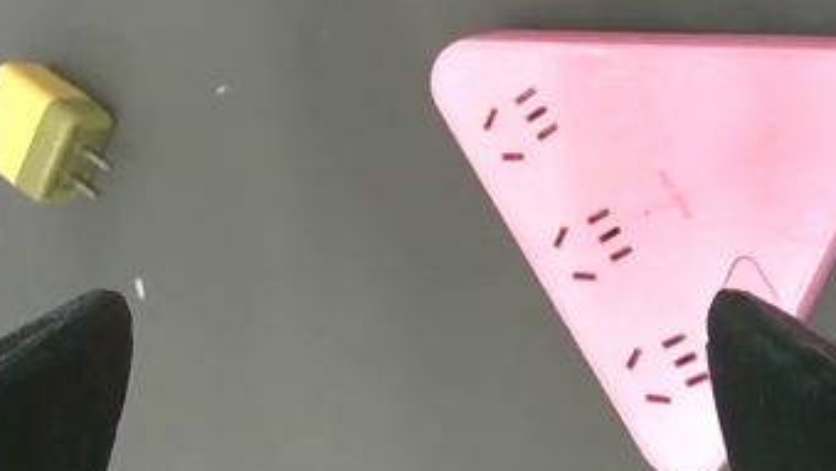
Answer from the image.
1. If the yellow plug slid steadily leftward across the picture while the pink triangular power strip stayed put, would their side-to-side gap shrink at first?
No.
2. If objects are stored in an array ordered by image column, with index 0 at the left, which gets index 0: the pink triangular power strip or the yellow plug?
The yellow plug.
